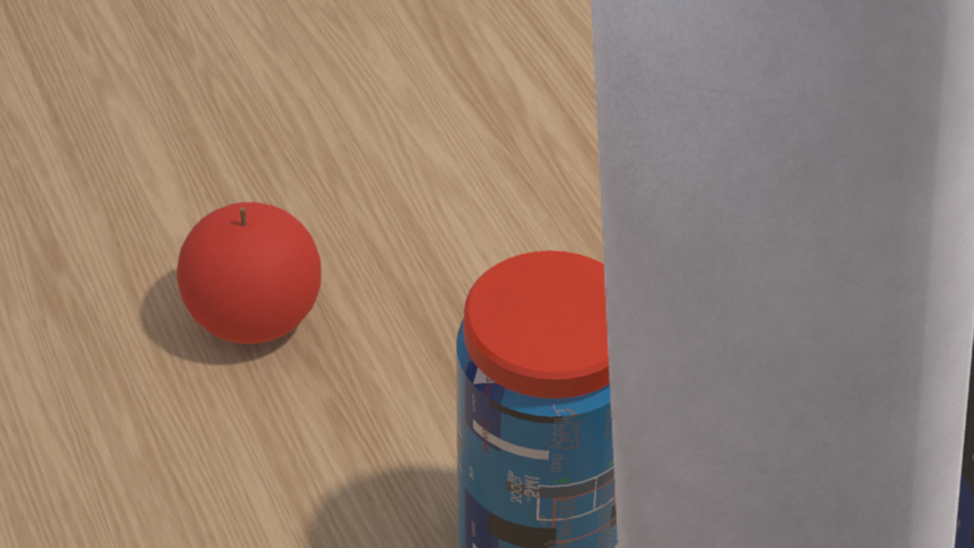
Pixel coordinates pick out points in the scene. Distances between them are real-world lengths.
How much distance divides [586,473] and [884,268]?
482 millimetres

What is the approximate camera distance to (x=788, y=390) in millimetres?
349

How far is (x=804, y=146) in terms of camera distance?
0.319m

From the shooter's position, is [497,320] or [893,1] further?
[497,320]

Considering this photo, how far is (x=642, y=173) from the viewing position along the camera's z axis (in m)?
0.339

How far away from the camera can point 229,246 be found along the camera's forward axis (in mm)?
945

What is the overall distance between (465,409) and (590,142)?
31.3 cm

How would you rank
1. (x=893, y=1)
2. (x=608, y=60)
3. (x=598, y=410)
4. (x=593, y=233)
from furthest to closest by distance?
(x=593, y=233) > (x=598, y=410) > (x=608, y=60) > (x=893, y=1)

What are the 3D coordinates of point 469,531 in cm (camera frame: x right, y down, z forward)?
(-0.8, 11.0, 86.3)

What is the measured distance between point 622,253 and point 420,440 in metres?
0.596

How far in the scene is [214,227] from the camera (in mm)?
954

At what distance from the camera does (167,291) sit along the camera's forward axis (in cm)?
101.1

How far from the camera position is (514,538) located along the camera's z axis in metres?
0.840

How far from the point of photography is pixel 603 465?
813mm

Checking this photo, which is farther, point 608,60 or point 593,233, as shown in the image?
point 593,233

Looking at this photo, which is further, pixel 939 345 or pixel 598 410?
pixel 598 410

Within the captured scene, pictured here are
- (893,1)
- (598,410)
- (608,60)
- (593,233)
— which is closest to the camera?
(893,1)

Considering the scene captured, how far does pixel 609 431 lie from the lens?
0.800 m

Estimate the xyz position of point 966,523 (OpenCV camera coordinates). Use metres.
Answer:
(0.177, 0.092, 0.750)

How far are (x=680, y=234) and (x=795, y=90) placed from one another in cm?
3.7

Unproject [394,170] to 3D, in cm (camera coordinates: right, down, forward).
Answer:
(-4.9, -5.5, 107.5)

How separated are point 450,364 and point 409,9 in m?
0.277

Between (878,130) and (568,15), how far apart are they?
2.819 ft
